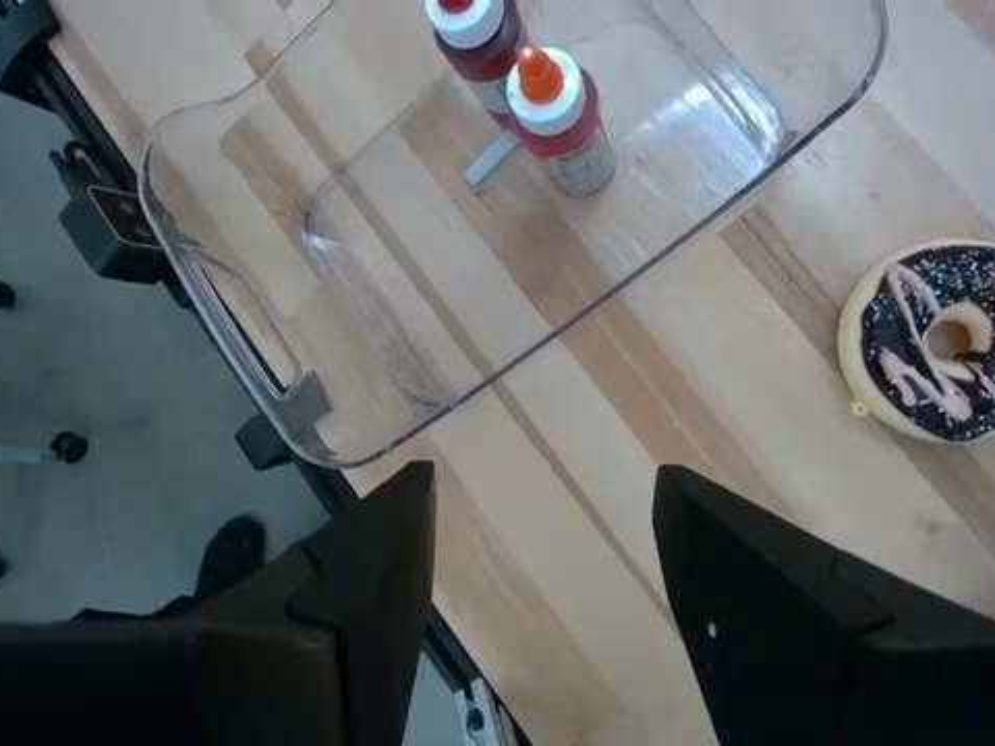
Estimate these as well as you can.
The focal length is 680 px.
Question: Distance, please: fingertips to the chocolate donut at (964,282). Give it in meters. Return JSON.
Answer: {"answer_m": 0.247}

Question: How far is the white cap at (467,32) from where the picture was taken? Give it in meters. Return JSON.
Answer: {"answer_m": 0.251}

Question: Quick one: is the white cap at (467,32) leftward of the tool tip? Return JSON.
Answer: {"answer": true}

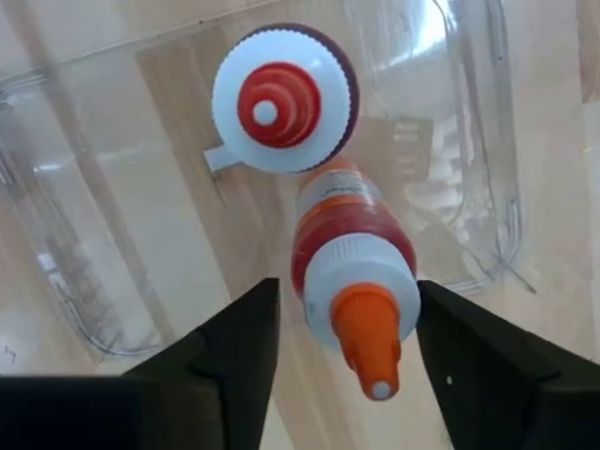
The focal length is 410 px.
Question: Distance, please: fingertips to the orange-capped bottle at (353,264). Give it in meters. Return JSON.
Answer: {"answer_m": 0.022}

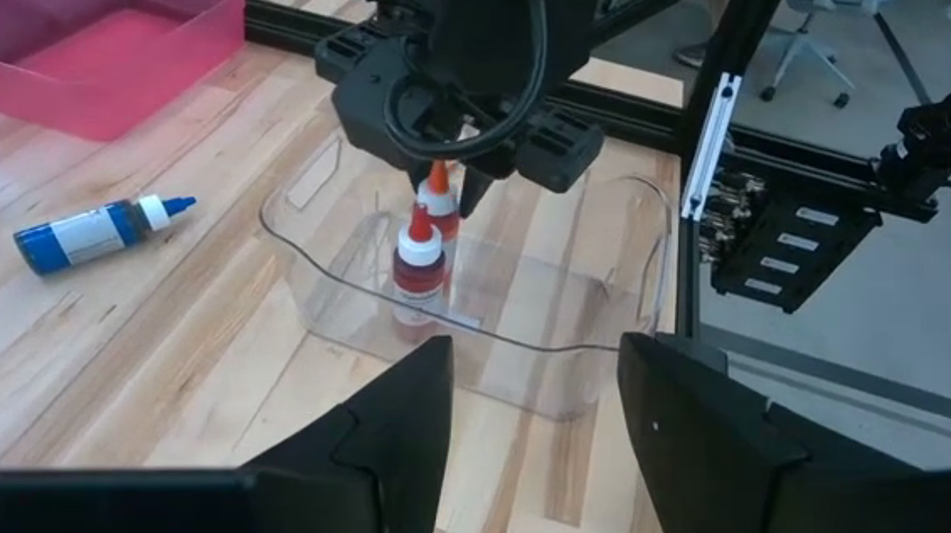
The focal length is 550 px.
Question: Distance, please: fingertips to the blue-capped bottle at (61,242). Give it in meters. Return JSON.
Answer: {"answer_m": 0.431}

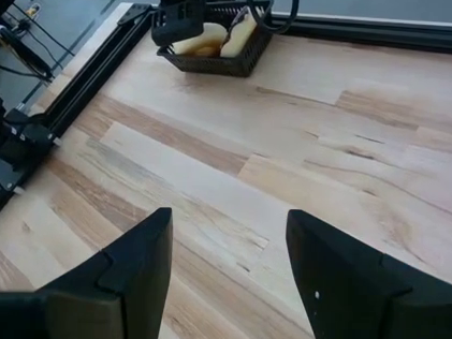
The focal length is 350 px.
Question: Distance, please: fingertips to the small black basket at (236,65). Give it in meters. Return JSON.
Answer: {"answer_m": 0.410}

